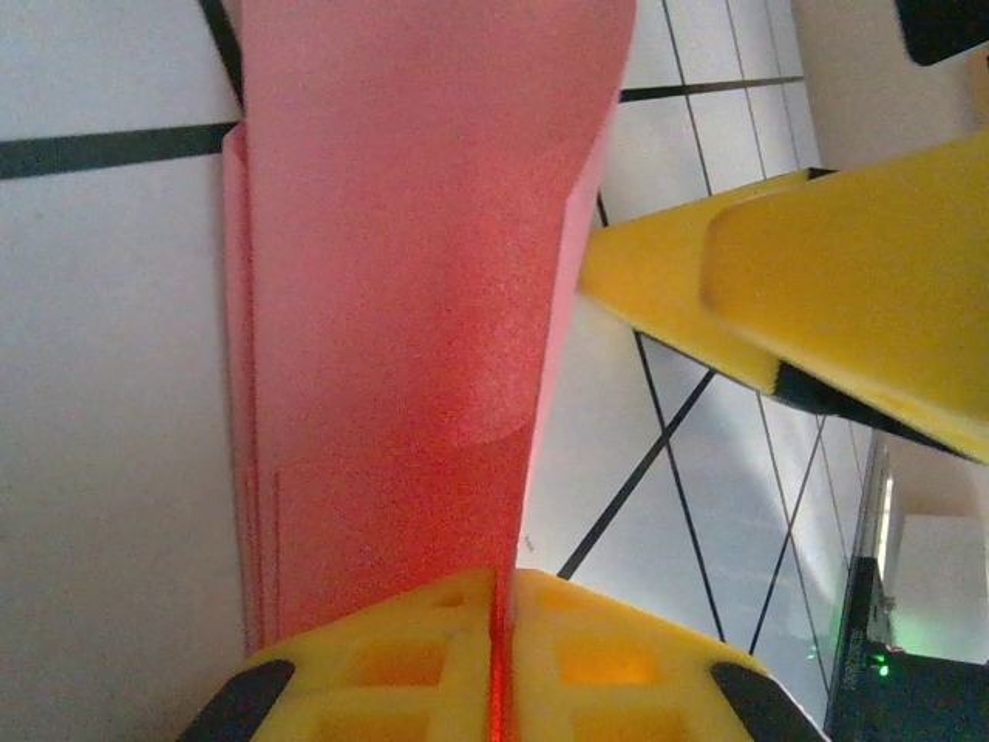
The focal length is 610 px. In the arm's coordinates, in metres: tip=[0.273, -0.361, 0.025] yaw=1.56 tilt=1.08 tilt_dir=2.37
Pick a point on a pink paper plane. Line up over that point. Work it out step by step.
Pink paper plane: at (402, 309)
Spot straight below the gripper: (423, 589)
Offset right in the picture ≈ -0.009 m
Offset up in the picture ≈ 0.048 m
Picture right, in the arm's axes = (cos(yaw), sin(yaw)) = (cos(1.56), sin(1.56)) = (0.011, 1.000)
Picture up, in the arm's axes = (-sin(yaw), cos(yaw)) = (-1.000, 0.011)
Move = offset right × picture right + offset up × picture up = -0.009 × (0.011, 1.000) + 0.048 × (-1.000, 0.011) = (-0.048, -0.008) m
Target = tip + move = (0.273, -0.361) + (-0.048, -0.008) = (0.225, -0.369) m
Distance to move = √((-0.048)² + (-0.008)²) = 0.049 m
Lined up before moving (within 0.02 m)? 0.049 ≥ 0.02, so no
